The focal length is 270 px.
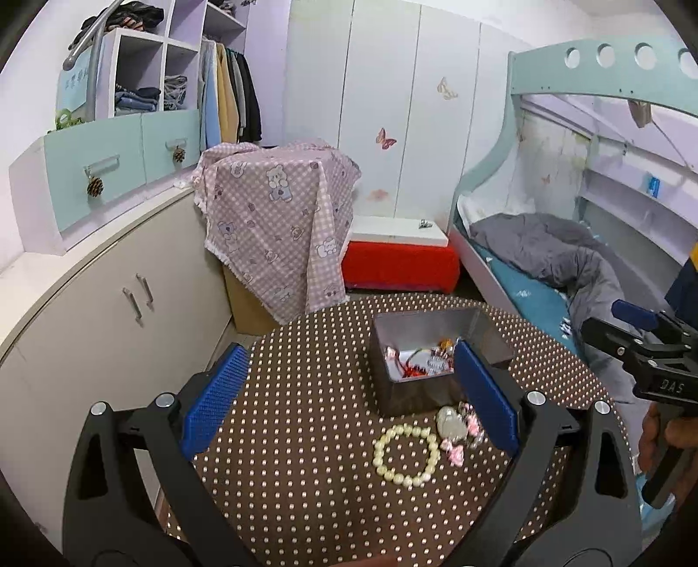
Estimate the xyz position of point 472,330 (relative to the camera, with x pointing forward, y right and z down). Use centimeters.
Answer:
(32.2, 16.0, 8.0)

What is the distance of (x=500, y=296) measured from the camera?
1.046 m

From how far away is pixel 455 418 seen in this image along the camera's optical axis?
23.8 cm

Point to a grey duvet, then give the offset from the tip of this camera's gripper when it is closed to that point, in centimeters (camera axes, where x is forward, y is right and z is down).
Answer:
[558,257], offset (83.7, 95.8, -9.0)

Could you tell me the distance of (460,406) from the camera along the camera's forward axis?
253mm

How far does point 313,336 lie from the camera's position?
351 mm

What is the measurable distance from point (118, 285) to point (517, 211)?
213.8 cm

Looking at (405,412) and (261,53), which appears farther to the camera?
(261,53)

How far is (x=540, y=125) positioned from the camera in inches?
51.20

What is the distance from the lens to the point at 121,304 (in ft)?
1.598

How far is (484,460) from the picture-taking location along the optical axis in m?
0.198

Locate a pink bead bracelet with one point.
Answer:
(462,440)

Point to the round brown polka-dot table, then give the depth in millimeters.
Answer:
(305, 479), 186 millimeters

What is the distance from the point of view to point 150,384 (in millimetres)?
577

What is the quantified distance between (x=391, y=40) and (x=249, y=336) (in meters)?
1.808

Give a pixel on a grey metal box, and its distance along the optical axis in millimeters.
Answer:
[432, 397], 237 millimeters

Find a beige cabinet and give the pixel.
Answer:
(109, 314)

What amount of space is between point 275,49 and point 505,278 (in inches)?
66.14

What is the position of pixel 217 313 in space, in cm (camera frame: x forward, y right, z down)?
(107.8, -58.7, 19.3)

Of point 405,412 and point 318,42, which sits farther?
point 318,42

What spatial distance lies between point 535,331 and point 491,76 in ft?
5.414

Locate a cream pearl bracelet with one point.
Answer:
(406,454)
